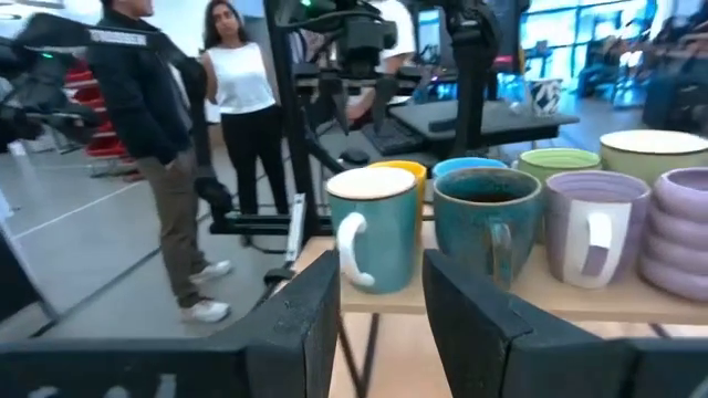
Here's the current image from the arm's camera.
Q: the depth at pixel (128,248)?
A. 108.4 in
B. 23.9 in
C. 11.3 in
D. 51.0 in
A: A. 108.4 in
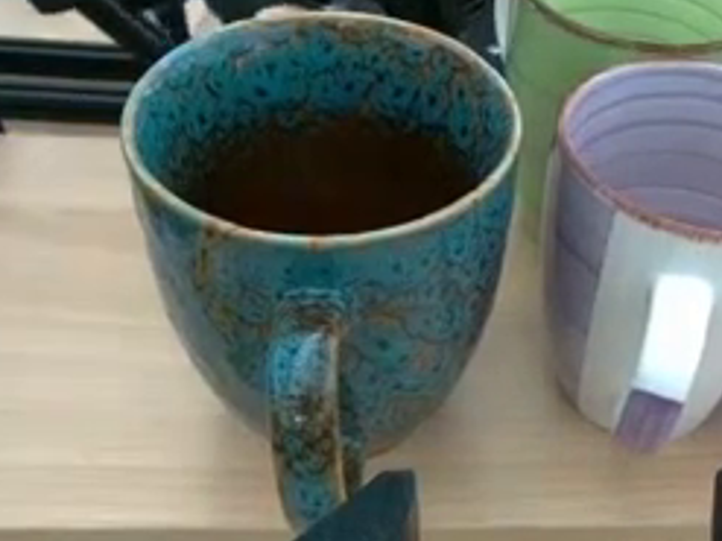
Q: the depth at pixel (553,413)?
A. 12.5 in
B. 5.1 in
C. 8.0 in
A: A. 12.5 in
